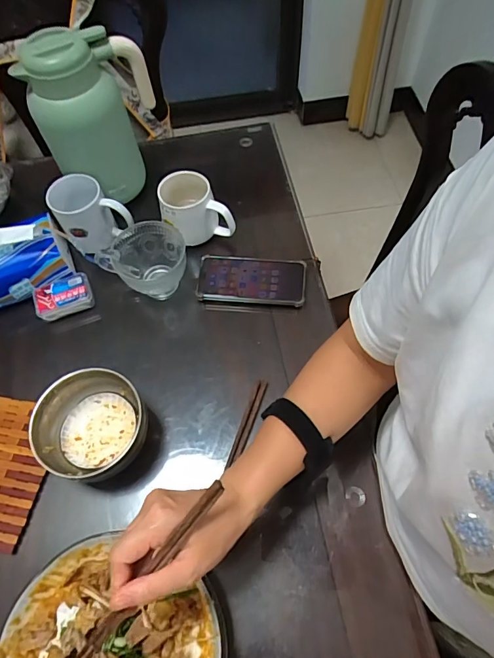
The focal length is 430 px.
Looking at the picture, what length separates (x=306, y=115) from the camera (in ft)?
6.673

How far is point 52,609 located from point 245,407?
31.2 centimetres

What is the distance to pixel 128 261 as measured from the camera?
0.673 metres

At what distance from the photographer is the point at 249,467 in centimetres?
39.9

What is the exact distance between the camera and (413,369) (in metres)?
0.339

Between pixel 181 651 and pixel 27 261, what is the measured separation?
0.544 meters

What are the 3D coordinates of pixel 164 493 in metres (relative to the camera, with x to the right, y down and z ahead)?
(-0.069, 0.139, 0.361)

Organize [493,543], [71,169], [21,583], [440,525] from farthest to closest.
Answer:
[71,169] → [21,583] → [440,525] → [493,543]

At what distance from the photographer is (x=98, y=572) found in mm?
460

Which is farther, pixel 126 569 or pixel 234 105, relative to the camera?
pixel 234 105

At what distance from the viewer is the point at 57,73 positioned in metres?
0.593

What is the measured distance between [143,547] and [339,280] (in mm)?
1532

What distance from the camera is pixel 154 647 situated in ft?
1.386

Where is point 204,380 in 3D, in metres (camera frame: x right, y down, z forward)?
(-0.060, 0.073, 0.603)

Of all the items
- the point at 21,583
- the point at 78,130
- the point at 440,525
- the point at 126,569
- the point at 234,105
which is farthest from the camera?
the point at 234,105

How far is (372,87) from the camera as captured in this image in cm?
178.3

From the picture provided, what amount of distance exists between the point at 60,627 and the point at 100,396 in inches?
9.73

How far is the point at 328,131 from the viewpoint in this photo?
2018 millimetres

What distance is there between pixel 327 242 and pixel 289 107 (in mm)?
828

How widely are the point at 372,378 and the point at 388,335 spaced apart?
74 mm

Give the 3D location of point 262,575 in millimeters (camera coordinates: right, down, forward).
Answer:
(18, 284, 492)

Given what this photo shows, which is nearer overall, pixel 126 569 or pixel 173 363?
pixel 126 569

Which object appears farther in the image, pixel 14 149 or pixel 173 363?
pixel 14 149
